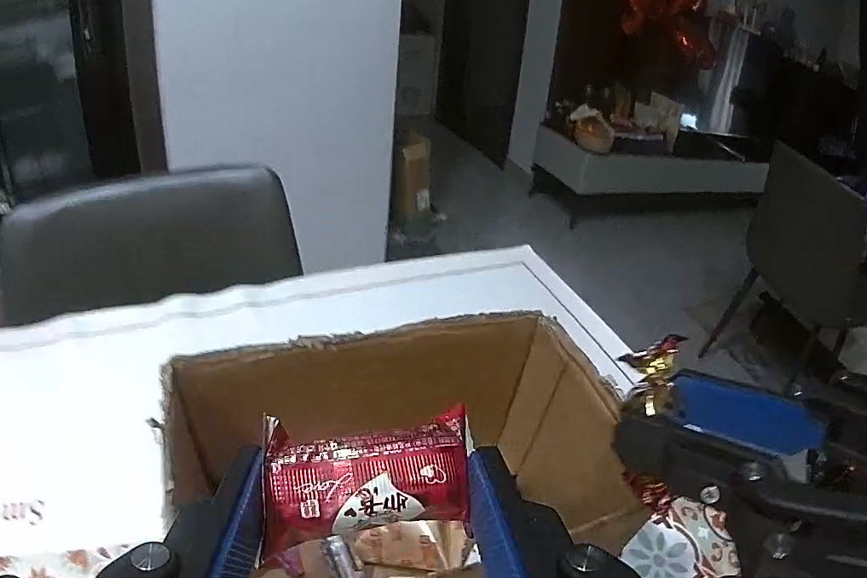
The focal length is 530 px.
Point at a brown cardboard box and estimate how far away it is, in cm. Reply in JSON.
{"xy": [413, 148], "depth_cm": 141.8}
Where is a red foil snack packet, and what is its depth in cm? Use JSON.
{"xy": [323, 487], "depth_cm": 11.1}
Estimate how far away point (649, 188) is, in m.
2.264
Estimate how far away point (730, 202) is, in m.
2.655
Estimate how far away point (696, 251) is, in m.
2.233
